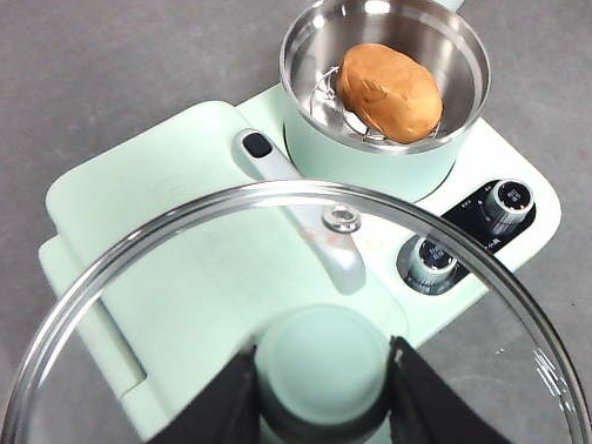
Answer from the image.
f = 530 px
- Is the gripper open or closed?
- closed on something
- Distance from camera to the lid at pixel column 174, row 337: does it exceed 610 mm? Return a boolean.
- false
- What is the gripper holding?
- a clear lid by its green knob
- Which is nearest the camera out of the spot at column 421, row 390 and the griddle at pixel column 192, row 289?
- the spot at column 421, row 390
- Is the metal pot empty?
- no
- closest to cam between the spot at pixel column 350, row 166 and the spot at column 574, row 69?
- the spot at pixel column 350, row 166
